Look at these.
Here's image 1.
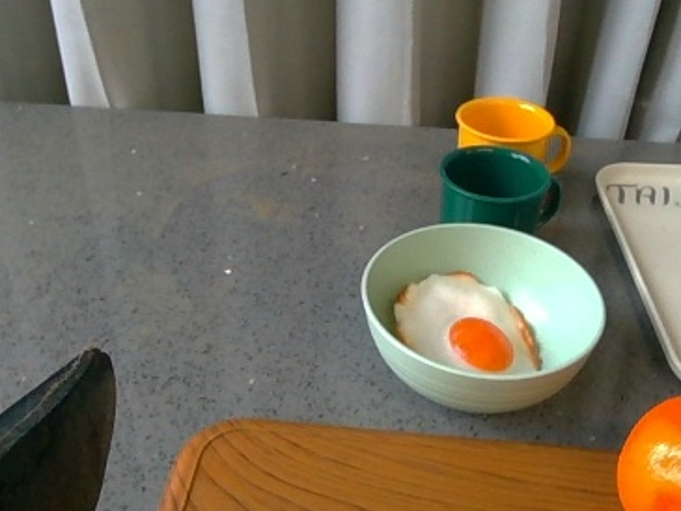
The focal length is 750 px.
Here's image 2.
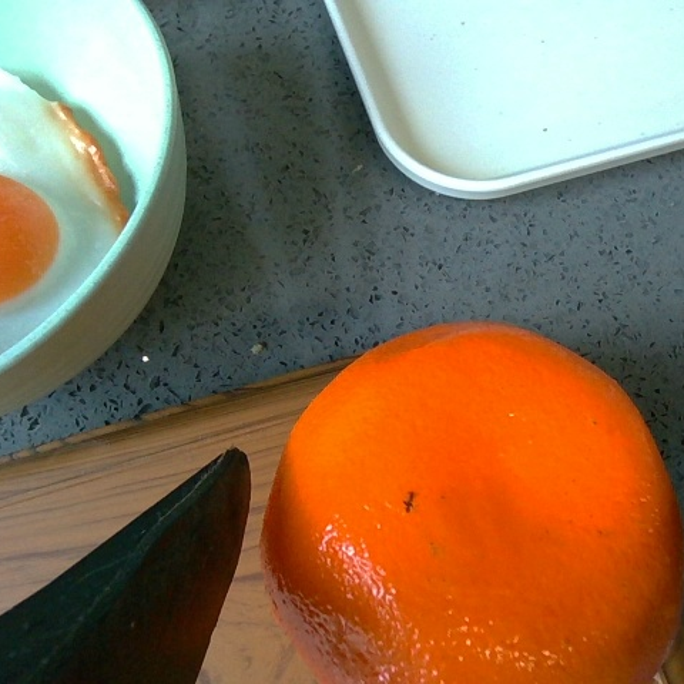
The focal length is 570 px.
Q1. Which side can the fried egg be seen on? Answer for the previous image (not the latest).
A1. Right.

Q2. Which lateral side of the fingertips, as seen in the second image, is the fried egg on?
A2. Left.

